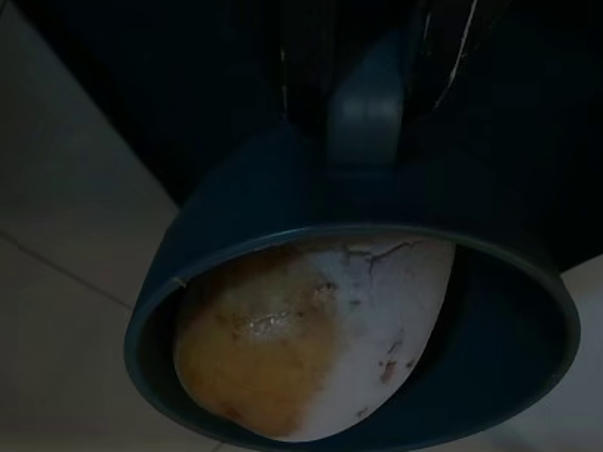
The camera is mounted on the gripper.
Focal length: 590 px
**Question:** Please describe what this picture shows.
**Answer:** The dimly lit picture shows a dark blue cup with a handle near the gripper, holding a rounded object that is partly yellow-orange and partly pale with brown marks, above a light tiled surface.

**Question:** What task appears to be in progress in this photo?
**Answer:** The gripper appears to be handling a dark blue cup by its handle, with a rounded object inside the cup.

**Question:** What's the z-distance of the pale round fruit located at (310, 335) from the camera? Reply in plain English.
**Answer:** Judging by eye, the pale round fruit located at (310, 335) is 106 mm from the camera.

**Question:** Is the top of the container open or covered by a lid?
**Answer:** The top of the container is open, with no lid on it.

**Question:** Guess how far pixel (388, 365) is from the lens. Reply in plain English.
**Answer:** In this image, the depth of pixel (388, 365) is roughly 116 mm.

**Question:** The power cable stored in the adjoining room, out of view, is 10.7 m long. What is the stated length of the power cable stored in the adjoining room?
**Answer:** 10.7 m

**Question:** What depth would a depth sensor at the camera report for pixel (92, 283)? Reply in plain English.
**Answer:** From the lens, pixel (92, 283) is about 932 mm away.

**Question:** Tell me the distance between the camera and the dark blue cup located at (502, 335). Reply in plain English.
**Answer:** The z-distance from the camera to the dark blue cup located at (502, 335) is 132 mm.

